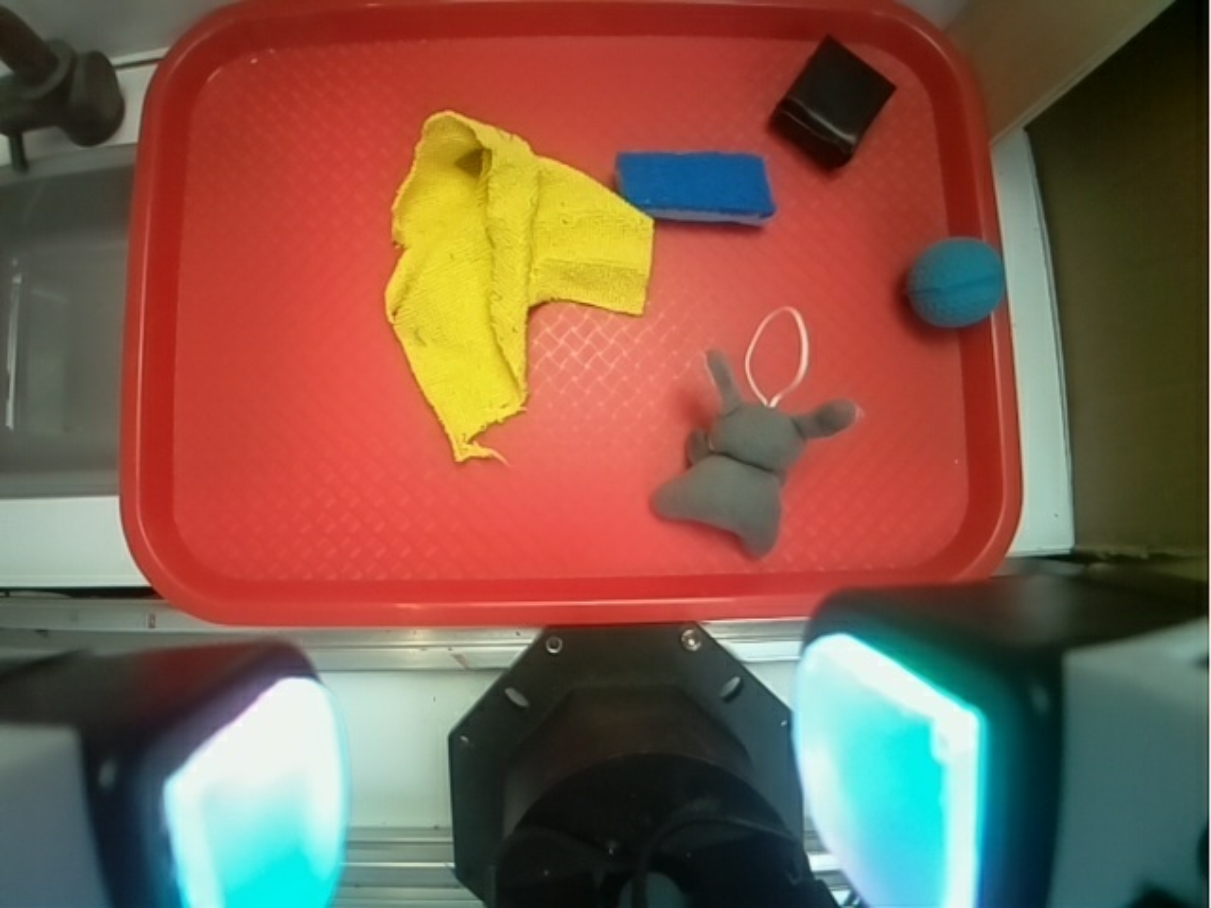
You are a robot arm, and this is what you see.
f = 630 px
the blue ball at (x=956, y=282) - width: 40 millimetres
Euclidean the black box at (x=833, y=104)–the blue sponge at (x=699, y=184): 76 millimetres
3D distance between the red tray at (x=173, y=379) and the yellow cloth at (x=496, y=275): 163 millimetres
